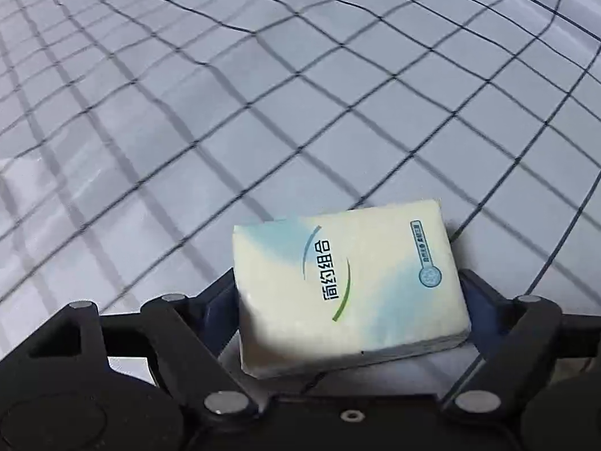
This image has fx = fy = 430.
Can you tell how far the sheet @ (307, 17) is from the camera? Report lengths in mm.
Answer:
253
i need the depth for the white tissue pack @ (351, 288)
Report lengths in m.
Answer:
0.123
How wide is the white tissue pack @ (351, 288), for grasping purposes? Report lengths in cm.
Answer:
4.7
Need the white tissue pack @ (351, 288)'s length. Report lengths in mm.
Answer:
67
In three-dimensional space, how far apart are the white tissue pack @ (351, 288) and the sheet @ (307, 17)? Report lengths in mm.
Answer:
188
